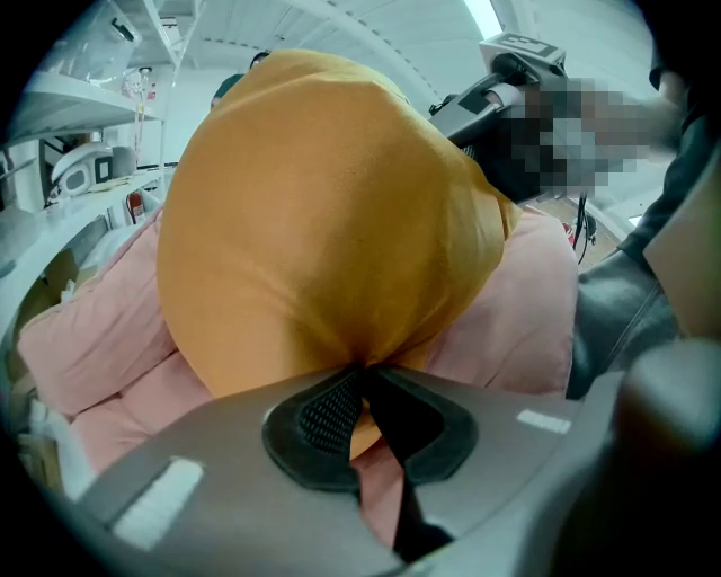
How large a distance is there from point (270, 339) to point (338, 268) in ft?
0.203

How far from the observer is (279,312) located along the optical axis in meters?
0.098

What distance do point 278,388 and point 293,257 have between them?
2.82 inches

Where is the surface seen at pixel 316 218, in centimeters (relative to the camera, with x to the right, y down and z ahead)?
(-2.9, -4.0, 9.8)

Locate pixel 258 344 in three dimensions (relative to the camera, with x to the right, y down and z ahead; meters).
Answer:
(-0.066, 0.039, 0.095)

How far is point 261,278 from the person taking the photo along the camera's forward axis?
98mm

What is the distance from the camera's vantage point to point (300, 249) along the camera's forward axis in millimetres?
98

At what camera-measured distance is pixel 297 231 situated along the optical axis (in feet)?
0.320

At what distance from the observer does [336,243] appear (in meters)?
0.100

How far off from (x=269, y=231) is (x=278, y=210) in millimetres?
15

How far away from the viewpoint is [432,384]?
69mm

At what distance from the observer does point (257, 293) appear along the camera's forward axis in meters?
0.098

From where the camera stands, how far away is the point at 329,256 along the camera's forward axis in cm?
10.0

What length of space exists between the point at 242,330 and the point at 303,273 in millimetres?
56

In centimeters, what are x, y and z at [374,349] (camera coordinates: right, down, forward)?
(0.7, 4.2, 10.4)

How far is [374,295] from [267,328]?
0.230 ft

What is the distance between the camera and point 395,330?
10.4 centimetres
